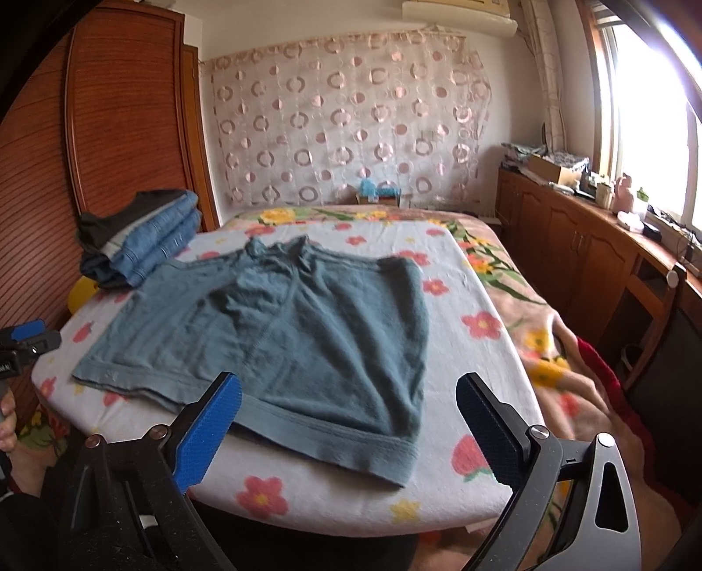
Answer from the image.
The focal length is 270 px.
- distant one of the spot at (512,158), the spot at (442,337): The spot at (512,158).
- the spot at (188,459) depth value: 60 mm.
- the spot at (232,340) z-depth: 252 mm.
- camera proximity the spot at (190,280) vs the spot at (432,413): The spot at (432,413).
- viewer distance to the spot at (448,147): 1705 mm.
